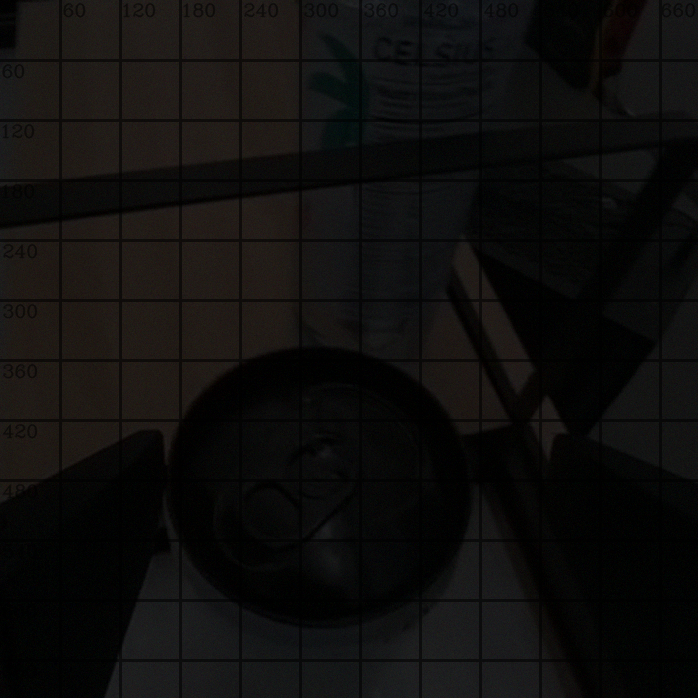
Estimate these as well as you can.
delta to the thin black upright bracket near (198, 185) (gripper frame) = Left: 31 mm; up: 43 mm; forward: 31 mm
